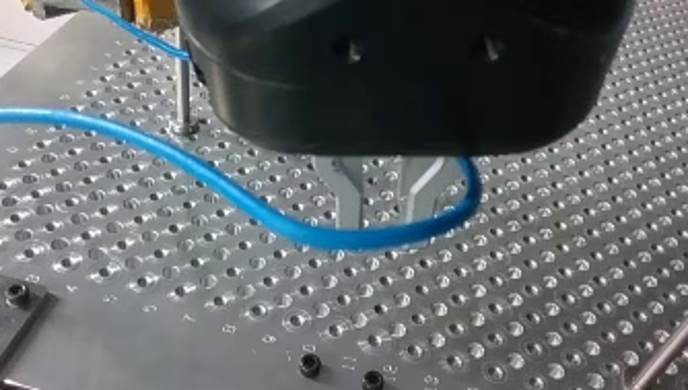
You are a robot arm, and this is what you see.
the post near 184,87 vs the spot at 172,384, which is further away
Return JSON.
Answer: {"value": "post near 184,87"}
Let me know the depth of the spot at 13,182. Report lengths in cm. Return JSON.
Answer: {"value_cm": 35}
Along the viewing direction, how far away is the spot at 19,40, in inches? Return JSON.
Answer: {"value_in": 64}
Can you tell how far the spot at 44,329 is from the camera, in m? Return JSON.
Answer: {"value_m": 0.29}
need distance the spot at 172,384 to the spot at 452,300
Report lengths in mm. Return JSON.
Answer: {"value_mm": 151}
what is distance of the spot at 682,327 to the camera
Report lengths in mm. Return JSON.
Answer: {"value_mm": 277}
